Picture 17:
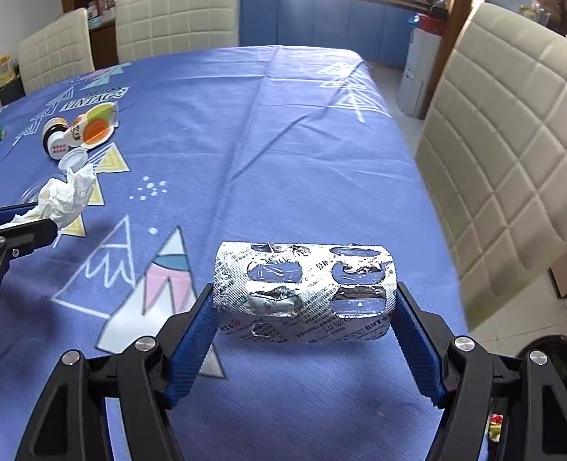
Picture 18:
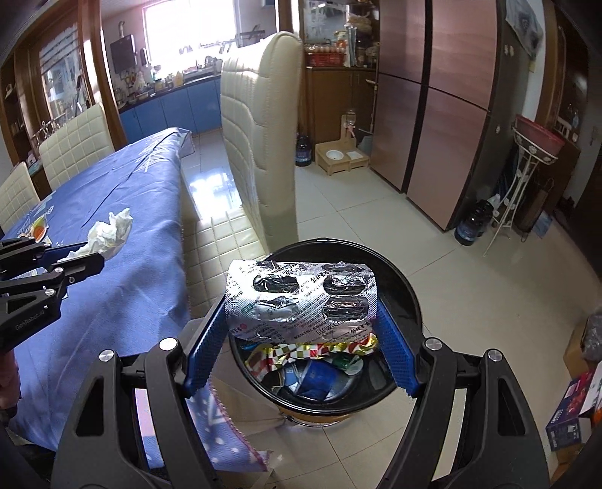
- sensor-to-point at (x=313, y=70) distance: 51.6 in
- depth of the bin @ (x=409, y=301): 9.8 in
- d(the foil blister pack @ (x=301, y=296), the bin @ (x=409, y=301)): 7.8 in
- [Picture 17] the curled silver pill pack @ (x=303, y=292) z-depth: 4.1 in
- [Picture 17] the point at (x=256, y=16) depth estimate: 89.6 in
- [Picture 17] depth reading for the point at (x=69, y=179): 5.6 in
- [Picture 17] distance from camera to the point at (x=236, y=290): 4.1 in
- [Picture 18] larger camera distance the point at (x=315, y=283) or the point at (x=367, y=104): the point at (x=367, y=104)
